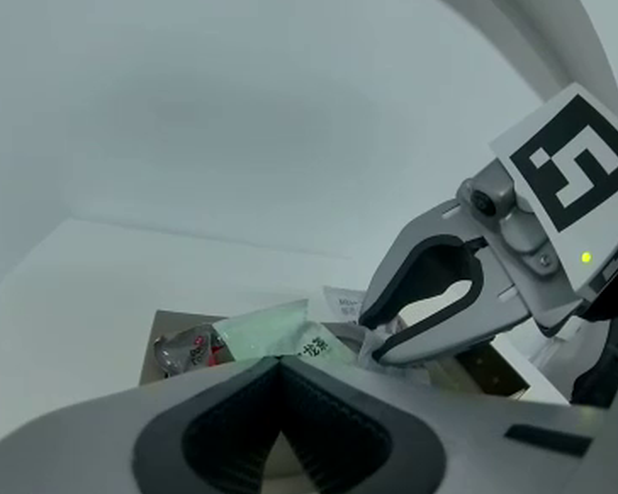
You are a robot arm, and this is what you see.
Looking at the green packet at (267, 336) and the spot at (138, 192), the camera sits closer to the green packet at (267, 336).
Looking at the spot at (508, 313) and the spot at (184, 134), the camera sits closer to the spot at (508, 313).
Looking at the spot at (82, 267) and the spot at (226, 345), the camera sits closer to the spot at (226, 345).
